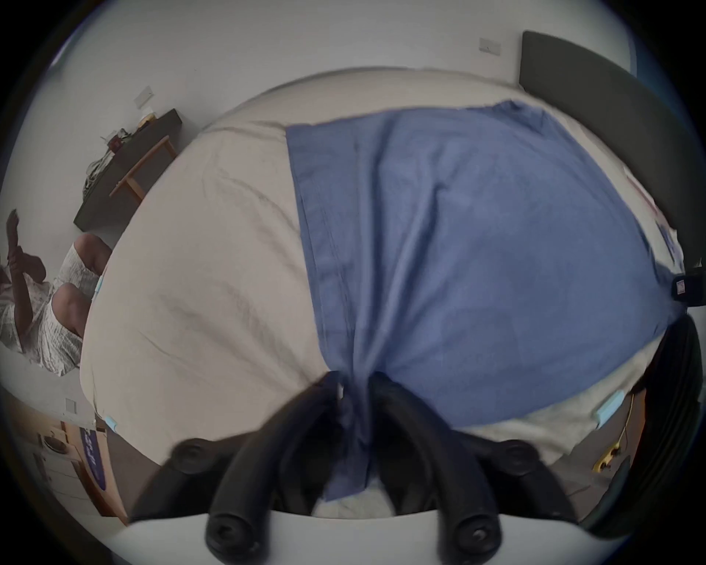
What's the camera depth reading for the surface at (176, 353)? (Unit: centimetres) Just the number.
15.4
Which one is closer to the lens, the surface at (242, 130) or the surface at (364, 198), in this image?
surface at (364, 198)
Tell me how far into the scene the surface at (239, 237) sits, measured from the camera. (Unit: centimetres) Just the number.
20.8
